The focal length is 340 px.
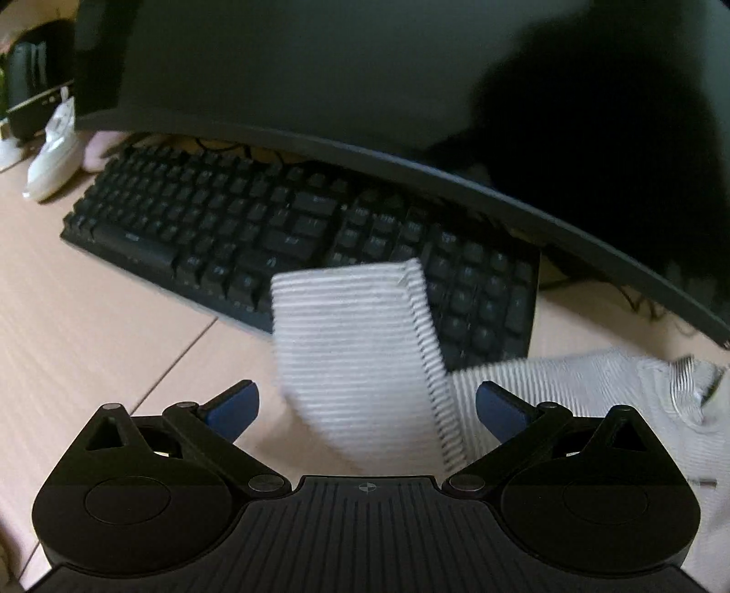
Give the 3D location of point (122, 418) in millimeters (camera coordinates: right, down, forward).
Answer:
(-71, 33, 79)

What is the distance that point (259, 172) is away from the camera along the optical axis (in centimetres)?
25.7

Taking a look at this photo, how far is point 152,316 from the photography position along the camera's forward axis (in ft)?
0.762

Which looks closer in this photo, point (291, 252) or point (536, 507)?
point (536, 507)

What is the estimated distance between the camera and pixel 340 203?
0.795 feet

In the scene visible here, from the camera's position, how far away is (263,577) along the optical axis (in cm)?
4.0

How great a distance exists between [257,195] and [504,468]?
24.4cm

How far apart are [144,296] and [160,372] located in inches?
2.90

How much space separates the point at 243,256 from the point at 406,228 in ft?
0.377

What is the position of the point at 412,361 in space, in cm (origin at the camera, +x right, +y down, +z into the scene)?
(2.8, 3.3, 19.9)

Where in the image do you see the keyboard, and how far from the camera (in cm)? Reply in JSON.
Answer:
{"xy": [256, 224], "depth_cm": 23.8}

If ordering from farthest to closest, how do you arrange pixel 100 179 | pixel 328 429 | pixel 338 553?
1. pixel 100 179
2. pixel 328 429
3. pixel 338 553

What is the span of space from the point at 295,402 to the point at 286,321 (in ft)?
0.162

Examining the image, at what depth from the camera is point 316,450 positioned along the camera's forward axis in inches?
7.26

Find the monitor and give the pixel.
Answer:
(320, 82)

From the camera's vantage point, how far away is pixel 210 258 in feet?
0.757

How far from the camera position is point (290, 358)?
205 millimetres

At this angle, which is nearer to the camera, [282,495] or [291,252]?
[282,495]

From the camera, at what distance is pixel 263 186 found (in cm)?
24.8
